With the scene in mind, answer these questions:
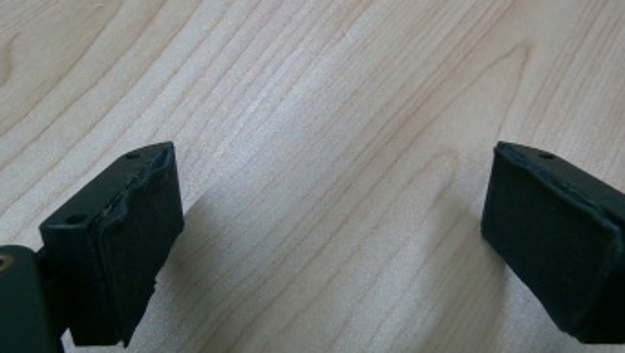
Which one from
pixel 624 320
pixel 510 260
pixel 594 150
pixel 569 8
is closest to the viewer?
pixel 624 320

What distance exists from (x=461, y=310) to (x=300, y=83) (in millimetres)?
78

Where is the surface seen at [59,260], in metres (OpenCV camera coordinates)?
(-0.042, 0.014, 0.064)

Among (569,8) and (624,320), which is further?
(569,8)

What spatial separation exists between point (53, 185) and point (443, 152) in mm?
109

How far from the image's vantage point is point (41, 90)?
12.0 cm

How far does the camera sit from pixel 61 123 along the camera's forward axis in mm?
115

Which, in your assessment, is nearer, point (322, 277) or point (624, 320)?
point (624, 320)

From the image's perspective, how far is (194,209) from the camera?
0.11 meters

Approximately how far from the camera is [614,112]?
12.2cm

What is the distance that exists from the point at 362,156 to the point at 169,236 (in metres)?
0.06

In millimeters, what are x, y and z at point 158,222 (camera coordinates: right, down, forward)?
(-33, 10, 84)

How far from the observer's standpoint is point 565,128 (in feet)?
0.39

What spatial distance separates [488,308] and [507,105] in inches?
2.42

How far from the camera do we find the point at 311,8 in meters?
0.14

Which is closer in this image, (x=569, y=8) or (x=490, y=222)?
(x=490, y=222)

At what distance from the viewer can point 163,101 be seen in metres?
0.12

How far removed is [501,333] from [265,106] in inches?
3.42

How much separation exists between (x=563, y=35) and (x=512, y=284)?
89 mm

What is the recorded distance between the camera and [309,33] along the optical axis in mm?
132

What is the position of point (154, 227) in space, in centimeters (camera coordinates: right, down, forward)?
(-3.4, 1.1, 8.3)

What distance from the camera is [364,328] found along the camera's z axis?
95mm

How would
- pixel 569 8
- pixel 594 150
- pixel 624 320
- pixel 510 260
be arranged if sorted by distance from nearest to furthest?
1. pixel 624 320
2. pixel 510 260
3. pixel 594 150
4. pixel 569 8
